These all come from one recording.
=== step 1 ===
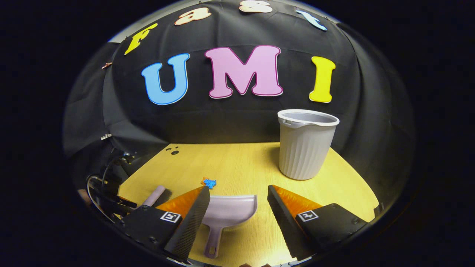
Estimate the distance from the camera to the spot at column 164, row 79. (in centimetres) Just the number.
49

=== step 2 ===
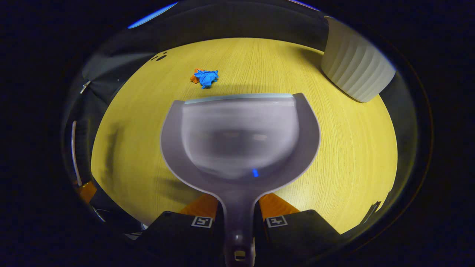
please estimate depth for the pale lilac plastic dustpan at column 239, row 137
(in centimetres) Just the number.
16

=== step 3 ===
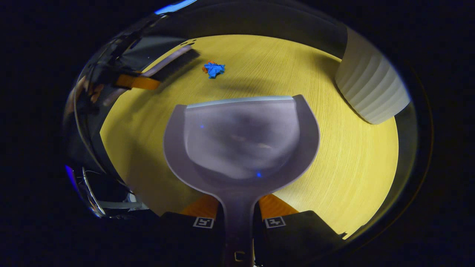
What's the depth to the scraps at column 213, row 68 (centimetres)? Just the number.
20

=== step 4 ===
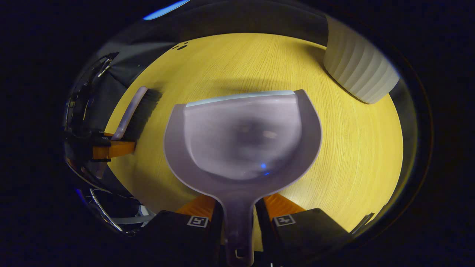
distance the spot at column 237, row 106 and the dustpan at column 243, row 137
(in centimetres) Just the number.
5

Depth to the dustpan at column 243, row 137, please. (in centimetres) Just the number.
16

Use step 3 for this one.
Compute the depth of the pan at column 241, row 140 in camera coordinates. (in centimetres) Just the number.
16

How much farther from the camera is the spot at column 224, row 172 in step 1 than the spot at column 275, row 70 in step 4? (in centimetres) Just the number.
28

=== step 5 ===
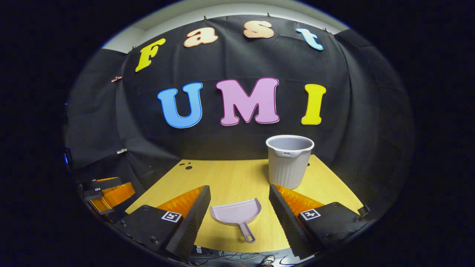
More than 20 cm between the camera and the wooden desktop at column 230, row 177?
yep

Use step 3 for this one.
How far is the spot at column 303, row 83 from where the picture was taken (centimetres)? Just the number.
19

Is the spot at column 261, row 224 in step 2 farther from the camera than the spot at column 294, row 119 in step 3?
nope

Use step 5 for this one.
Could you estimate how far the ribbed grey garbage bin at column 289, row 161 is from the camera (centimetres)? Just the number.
33

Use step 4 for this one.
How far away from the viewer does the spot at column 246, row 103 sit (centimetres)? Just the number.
16

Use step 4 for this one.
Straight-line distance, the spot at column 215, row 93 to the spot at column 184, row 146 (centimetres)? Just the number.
11

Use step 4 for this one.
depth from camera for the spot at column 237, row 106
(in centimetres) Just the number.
17

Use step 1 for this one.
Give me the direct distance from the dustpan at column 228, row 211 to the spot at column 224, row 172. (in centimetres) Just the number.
21

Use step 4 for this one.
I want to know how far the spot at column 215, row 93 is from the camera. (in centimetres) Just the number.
19

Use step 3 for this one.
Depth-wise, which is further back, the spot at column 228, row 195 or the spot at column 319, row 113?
spot at column 319, row 113

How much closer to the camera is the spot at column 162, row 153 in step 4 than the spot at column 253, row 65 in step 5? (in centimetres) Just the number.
24

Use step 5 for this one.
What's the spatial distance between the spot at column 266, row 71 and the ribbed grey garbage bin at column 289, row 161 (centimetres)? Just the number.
41

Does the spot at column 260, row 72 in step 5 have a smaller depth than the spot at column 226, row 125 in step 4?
nope

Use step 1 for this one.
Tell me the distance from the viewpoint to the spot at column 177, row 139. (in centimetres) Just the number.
71

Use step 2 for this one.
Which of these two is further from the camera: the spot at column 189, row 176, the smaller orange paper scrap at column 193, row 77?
smaller orange paper scrap at column 193, row 77

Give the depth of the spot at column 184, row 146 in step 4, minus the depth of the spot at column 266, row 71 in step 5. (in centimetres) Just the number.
-26

